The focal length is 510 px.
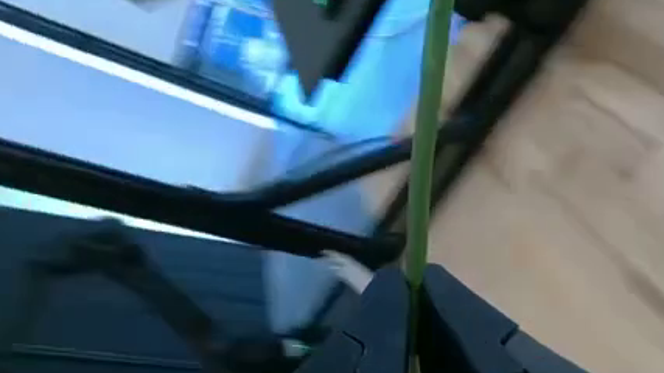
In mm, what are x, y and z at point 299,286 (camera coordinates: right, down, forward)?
(-165, 525, 2647)

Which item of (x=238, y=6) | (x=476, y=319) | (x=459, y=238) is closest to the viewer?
(x=476, y=319)

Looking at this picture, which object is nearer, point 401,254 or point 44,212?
point 401,254

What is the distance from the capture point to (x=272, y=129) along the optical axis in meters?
3.29

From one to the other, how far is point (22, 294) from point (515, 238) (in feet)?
7.39

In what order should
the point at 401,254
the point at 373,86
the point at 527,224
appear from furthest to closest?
the point at 373,86
the point at 401,254
the point at 527,224

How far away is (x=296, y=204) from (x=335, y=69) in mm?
415

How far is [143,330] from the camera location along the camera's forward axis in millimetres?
2315

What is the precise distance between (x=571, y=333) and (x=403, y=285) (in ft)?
1.34

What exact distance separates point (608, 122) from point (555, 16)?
138 mm

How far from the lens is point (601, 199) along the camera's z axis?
1.449 ft

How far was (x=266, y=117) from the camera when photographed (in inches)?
124.73

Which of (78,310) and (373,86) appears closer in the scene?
(78,310)

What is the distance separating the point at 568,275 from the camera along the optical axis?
448 millimetres

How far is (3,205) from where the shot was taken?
8.285 ft

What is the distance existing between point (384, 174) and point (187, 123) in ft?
8.33

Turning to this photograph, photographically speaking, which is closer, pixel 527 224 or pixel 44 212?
pixel 527 224

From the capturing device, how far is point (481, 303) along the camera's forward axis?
8.3 cm

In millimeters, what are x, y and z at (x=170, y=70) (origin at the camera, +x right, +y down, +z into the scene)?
(-882, -635, 2867)

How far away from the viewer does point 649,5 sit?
1.482 feet

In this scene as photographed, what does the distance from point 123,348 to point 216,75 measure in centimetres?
154.8

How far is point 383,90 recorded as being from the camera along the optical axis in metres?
2.41

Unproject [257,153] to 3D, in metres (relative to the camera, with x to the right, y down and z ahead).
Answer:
(-0.475, -0.215, 3.331)
